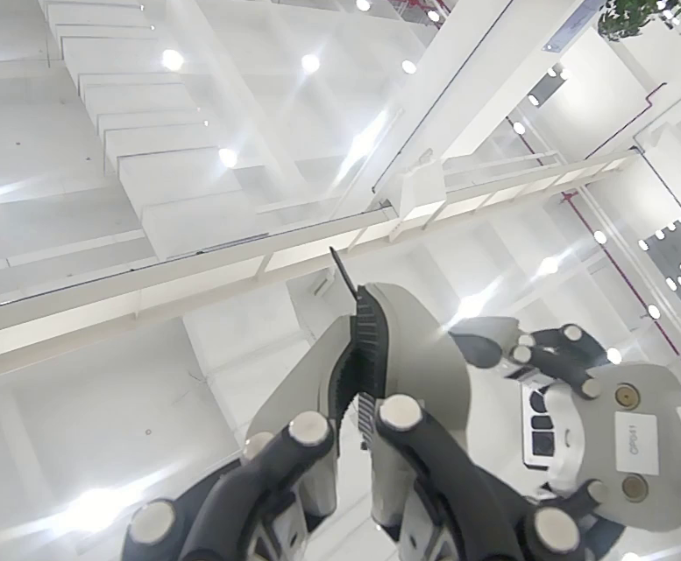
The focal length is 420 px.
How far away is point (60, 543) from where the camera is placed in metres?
3.670

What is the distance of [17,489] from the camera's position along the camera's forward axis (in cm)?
372.8

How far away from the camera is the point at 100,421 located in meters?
4.256

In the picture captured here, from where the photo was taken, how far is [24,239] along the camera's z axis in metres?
4.721

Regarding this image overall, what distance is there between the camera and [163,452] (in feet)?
14.318

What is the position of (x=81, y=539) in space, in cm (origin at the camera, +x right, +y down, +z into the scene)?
(-250.7, 250.7, 375.4)

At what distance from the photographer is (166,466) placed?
14.161 feet

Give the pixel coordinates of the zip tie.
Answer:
[346,277]

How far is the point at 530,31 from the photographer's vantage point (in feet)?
17.738

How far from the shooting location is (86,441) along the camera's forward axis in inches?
162.42

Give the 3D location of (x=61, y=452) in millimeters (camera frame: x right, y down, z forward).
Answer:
(-2813, 1721, 4004)
